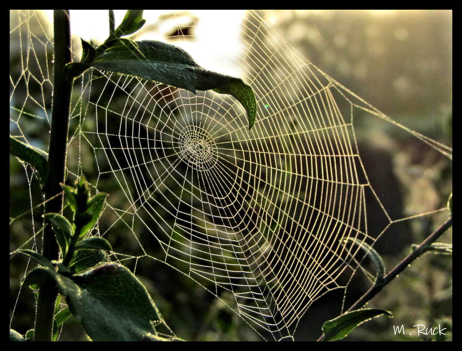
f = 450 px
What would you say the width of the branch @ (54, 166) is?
0.8 centimetres.

